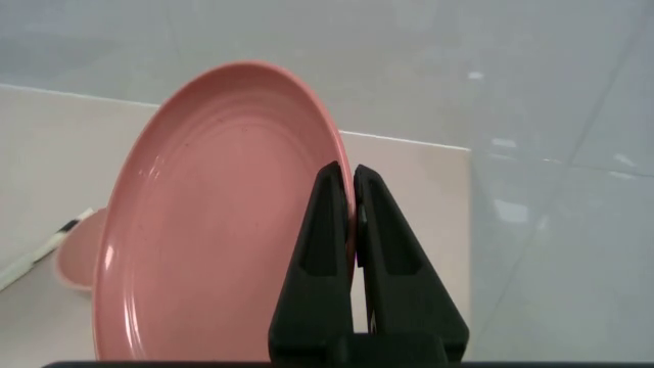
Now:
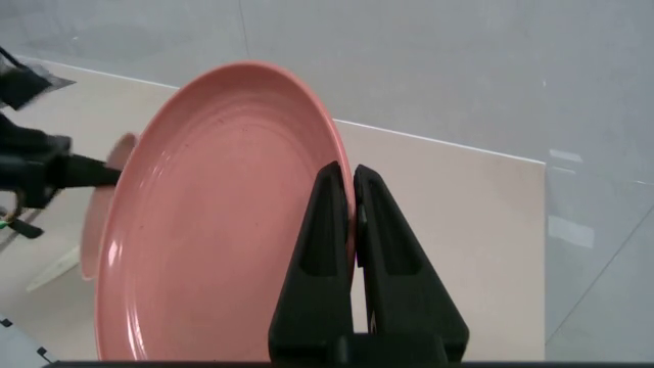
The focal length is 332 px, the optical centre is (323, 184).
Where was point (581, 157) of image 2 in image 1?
[500, 142]
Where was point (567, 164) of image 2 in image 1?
[489, 148]
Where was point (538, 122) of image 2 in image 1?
[460, 112]
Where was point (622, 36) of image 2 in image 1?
[519, 32]
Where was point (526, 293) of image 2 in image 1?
[453, 269]
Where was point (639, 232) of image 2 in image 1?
[553, 205]
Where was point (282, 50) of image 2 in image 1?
[216, 54]
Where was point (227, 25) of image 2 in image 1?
[156, 30]
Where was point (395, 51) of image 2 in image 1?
[326, 51]
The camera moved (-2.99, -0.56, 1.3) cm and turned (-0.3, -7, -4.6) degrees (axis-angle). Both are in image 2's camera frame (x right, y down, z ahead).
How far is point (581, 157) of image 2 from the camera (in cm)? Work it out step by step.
Match in image 1: (500, 142)
Lens distortion: too large to triangulate
Estimated depth: about 52.8 cm
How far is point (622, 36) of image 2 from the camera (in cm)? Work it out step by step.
Match in image 1: (519, 32)
Lens distortion: too large to triangulate
Estimated depth: about 42.2 cm
